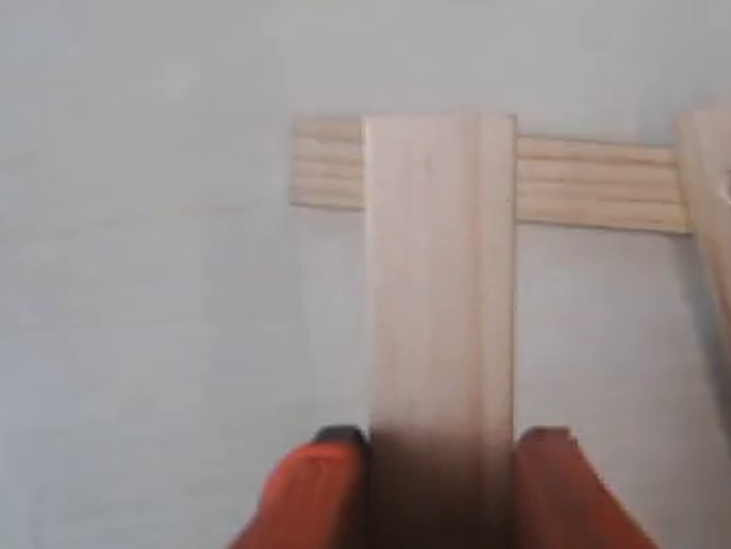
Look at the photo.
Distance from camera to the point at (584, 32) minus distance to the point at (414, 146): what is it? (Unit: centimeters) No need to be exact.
10 centimetres.
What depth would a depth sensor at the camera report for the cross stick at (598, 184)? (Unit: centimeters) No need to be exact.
20 centimetres.
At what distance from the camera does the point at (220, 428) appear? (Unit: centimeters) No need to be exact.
20 centimetres.
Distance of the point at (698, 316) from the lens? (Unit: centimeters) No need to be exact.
20 centimetres.
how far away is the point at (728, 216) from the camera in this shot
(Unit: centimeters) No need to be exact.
19 centimetres.
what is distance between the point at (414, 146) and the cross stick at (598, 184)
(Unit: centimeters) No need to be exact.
11 centimetres.
